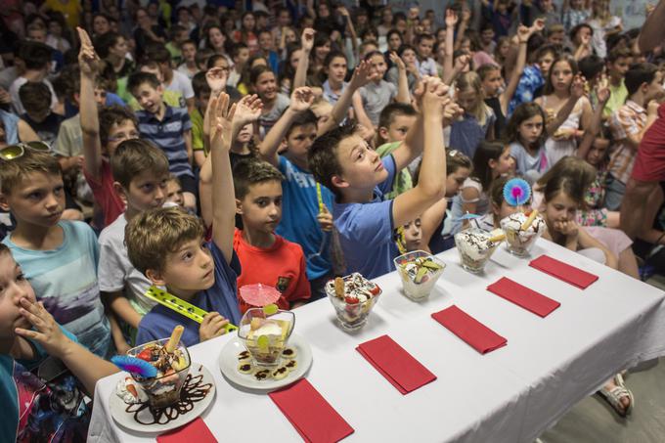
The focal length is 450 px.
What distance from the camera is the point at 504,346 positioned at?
4.04 ft

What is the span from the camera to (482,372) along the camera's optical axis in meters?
1.14

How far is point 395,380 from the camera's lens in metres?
1.11

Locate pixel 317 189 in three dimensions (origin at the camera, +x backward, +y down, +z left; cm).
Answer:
(-246, -18, 8)

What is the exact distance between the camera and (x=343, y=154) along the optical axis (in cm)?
169

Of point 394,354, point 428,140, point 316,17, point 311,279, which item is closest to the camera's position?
point 394,354

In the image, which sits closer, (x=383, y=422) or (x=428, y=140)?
(x=383, y=422)

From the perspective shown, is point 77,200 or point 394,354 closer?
point 394,354

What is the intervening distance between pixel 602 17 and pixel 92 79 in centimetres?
909

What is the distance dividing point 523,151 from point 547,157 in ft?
1.32

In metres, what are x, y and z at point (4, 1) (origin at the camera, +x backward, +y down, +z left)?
(-6.20, -3.05, 4.55)

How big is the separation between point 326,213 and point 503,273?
101 centimetres

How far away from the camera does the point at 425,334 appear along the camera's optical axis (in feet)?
4.20

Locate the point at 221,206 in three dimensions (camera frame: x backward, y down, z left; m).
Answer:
(-1.54, -0.05, 0.38)

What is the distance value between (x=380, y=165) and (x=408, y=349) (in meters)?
0.74

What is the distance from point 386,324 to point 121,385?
2.35 feet

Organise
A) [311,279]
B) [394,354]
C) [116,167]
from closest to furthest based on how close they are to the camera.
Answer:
1. [394,354]
2. [116,167]
3. [311,279]

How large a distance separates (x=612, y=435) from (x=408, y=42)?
6724 millimetres

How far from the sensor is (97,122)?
232 cm

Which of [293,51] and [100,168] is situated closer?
[100,168]

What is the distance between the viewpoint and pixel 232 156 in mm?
2584

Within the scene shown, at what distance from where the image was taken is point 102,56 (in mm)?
4691

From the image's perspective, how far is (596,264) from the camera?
1.62m
